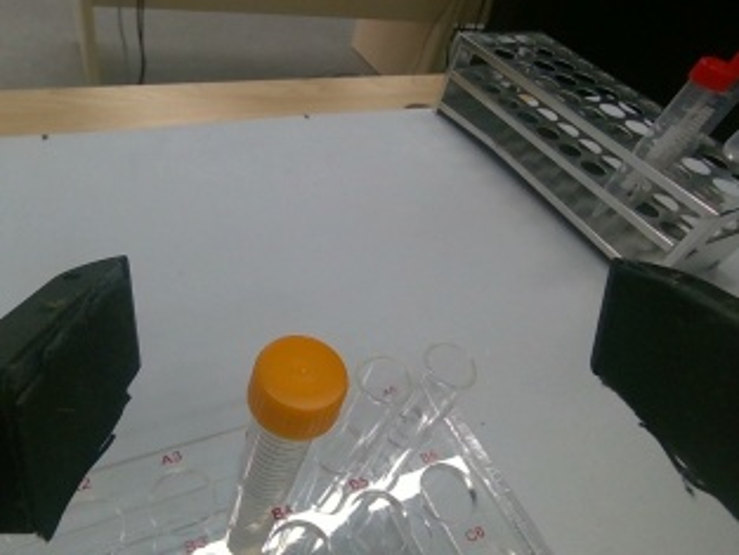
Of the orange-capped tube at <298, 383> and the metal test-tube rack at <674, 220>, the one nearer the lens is the orange-capped tube.
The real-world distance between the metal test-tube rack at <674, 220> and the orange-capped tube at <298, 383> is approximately 31.9 cm.
